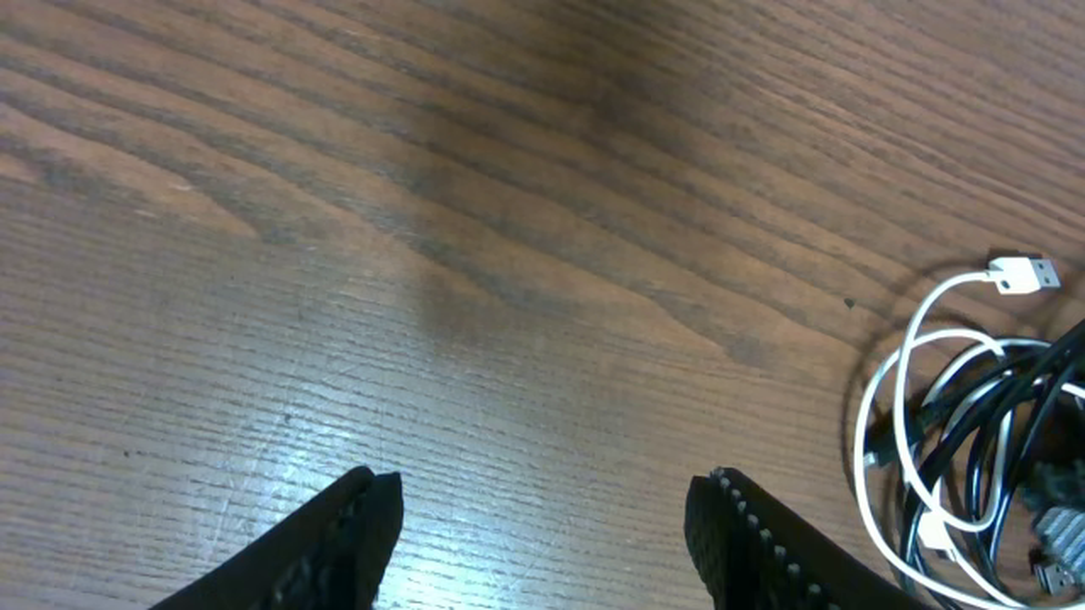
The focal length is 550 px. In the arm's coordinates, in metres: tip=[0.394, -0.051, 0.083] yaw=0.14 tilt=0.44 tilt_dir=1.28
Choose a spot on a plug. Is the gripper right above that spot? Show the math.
Plug: pixel (1023, 273)
Going straight down, the gripper lands at: (491, 388)
Gap right in the image ≈ 0.206 m
Gap up in the image ≈ 0.042 m
Image right, in the arm's axes = (cos(yaw), sin(yaw)) = (cos(0.14), sin(0.14)) = (0.990, 0.140)
Image up, in the arm's axes = (-sin(yaw), cos(yaw)) = (-0.140, 0.990)
Move = gap right * image right + gap up * image up = 0.206 * (0.990, 0.140) + 0.042 * (-0.140, 0.990) = (0.198, 0.070) m
Goal = tip + move = (0.394, -0.051) + (0.198, 0.070) = (0.592, 0.019) m
Length of the move = sqrt(0.198^2 + 0.070^2) = 0.210 m
Lined up (within 0.02 m)? 0.210 >= 0.02, so no
